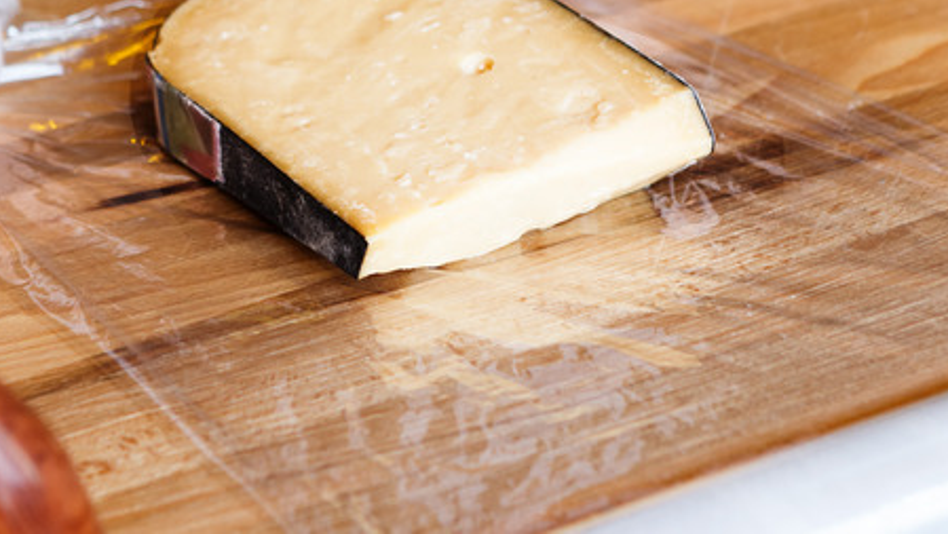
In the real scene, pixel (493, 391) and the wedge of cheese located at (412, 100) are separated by 12.1 centimeters, point to point.
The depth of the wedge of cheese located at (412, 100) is 79.7 centimeters.
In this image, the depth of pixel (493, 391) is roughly 71.6 centimeters.
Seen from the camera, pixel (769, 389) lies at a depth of 70.9 centimeters.
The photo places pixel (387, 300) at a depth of 75.9 centimeters.
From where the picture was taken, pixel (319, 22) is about 84.3 centimeters away.
